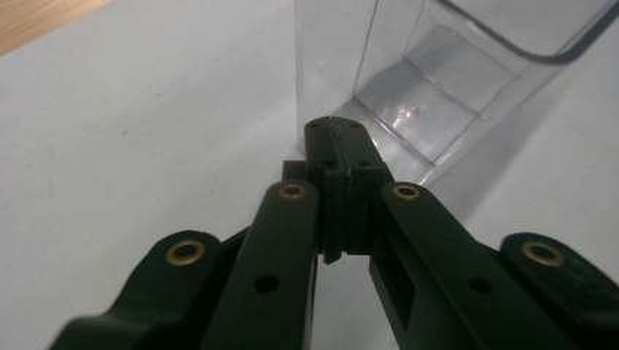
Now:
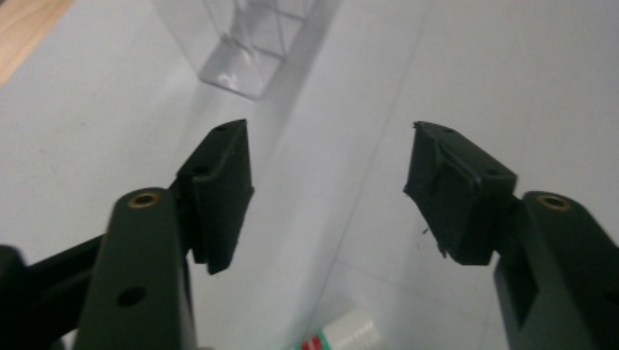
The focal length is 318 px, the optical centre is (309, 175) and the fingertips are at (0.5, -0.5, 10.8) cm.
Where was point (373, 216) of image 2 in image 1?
out of view
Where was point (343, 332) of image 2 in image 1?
out of view
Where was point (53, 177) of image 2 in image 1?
[46, 199]
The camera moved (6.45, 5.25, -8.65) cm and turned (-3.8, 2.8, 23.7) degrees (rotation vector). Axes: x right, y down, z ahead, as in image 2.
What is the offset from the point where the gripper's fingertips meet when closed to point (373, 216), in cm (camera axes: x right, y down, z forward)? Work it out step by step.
Same point in image 1: out of view, so can't triangulate
Depth by eye ≈ 20.2 cm
Right of the camera = (x - centre x) × depth / focal length = (373 - 309) × 20.2 / 318 = 4.1 cm
Down from the camera = (y - centre y) × depth / focal length = (216 - 175) × 20.2 / 318 = 2.6 cm
From the fingertips = (right, down, depth) - fingertips = (4.1, 2.6, 20.2) - (0.5, -0.5, 10.8) = (3.6, 3.1, 9.4) cm
Would closing now pinch that exact spot? no
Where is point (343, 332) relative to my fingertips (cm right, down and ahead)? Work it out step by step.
Same point in image 1: out of view, so can't triangulate
Depth by eye ≈ 16.3 cm
Right of the camera = (x - centre x) × depth / focal length = (343 - 309) × 16.3 / 318 = 1.7 cm
Down from the camera = (y - centre y) × depth / focal length = (332 - 175) × 16.3 / 318 = 8.0 cm
From the fingertips = (right, down, depth) - fingertips = (1.7, 8.0, 16.3) - (0.5, -0.5, 10.8) = (1.2, 8.5, 5.5) cm
Would closing now pinch that exact spot? no
